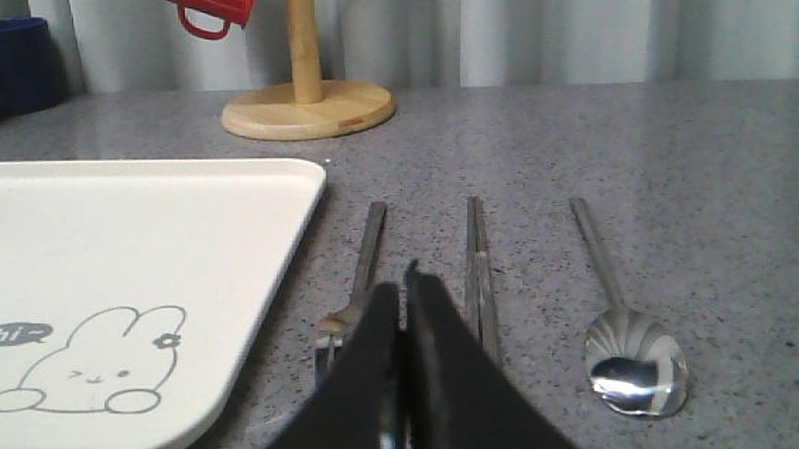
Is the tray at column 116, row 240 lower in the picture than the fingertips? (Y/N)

N.

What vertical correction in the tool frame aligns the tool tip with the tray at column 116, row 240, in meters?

The TCP, moving up or down in the end effector's frame to center on the tray at column 116, row 240, needs to go 0.119 meters down.

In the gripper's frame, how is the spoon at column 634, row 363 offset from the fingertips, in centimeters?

Move the gripper 8.7 centimeters to the right, 10.1 centimeters down and 12.2 centimeters forward.

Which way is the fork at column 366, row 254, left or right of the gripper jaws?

Left!

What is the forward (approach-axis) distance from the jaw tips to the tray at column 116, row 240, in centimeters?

Still 24.9 centimeters.

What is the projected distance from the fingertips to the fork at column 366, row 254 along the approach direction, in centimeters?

That'd be 22.4 centimeters.

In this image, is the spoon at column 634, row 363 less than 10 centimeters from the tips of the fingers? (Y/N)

N

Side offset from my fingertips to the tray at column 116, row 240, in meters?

Approximately 0.161 meters to the left.

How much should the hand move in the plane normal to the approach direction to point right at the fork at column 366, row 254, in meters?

The alignment correction needed for the fork at column 366, row 254 in the gripper's own frame is 0.020 meters to the left and 0.114 meters down.

